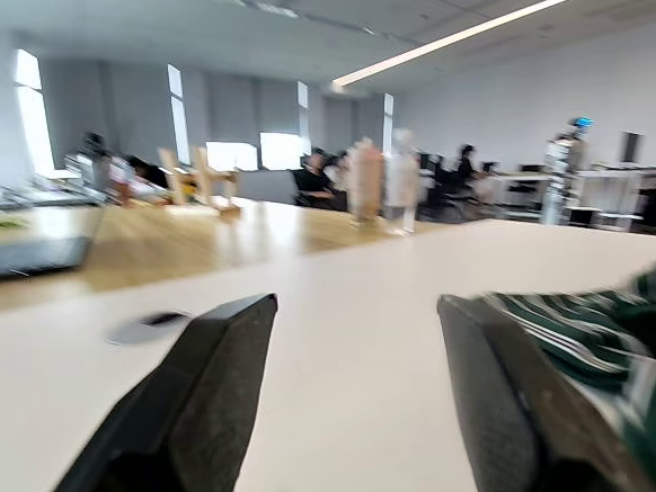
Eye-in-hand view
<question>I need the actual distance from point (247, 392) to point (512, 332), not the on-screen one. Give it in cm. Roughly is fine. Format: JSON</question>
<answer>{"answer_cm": 6}</answer>
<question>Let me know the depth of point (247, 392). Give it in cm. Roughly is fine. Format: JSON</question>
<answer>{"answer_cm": 8}</answer>
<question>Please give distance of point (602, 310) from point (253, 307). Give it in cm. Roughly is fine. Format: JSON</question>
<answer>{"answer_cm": 30}</answer>
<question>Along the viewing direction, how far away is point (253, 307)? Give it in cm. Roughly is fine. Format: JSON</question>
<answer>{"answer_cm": 8}</answer>
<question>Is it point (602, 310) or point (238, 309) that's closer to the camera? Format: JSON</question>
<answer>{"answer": "point (238, 309)"}</answer>
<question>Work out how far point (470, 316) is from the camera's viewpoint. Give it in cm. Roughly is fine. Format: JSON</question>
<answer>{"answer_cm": 7}</answer>
